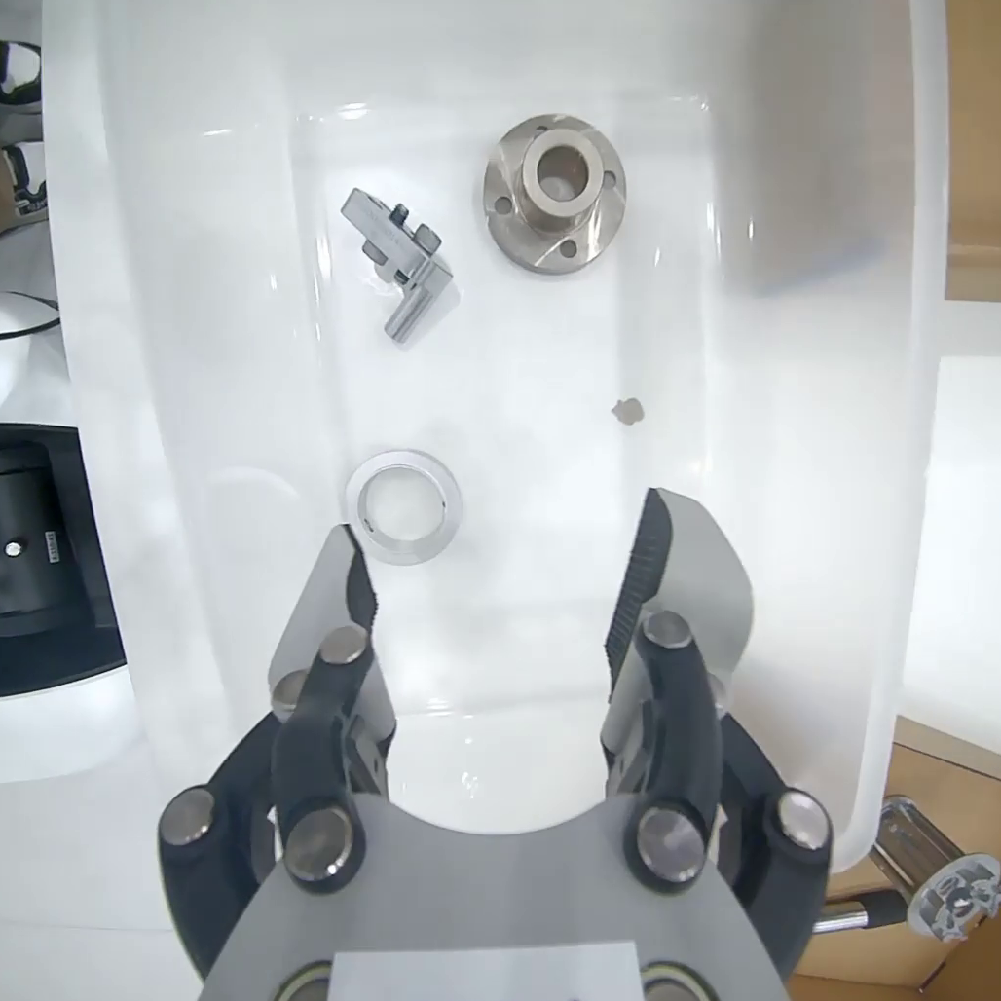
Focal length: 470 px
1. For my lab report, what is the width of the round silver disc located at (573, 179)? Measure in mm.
About 58 mm, judging by the image.
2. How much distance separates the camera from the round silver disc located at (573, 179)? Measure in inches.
6.7 in from the camera.
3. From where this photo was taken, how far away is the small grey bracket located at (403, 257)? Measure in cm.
The small grey bracket located at (403, 257) sits about 17.5 cm away.
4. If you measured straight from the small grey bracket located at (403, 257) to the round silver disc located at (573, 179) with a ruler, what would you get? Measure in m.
That's roughly 0.070 m.
